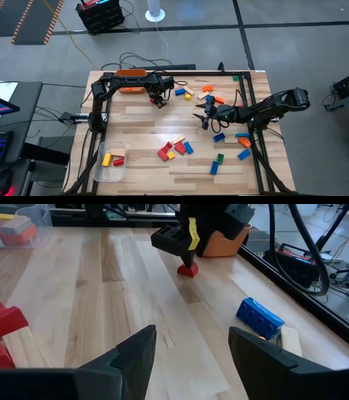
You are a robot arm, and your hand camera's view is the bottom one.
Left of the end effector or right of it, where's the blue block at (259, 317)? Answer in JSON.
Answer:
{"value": "right"}
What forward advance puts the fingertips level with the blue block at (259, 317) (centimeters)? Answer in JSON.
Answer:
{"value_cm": 14.0}
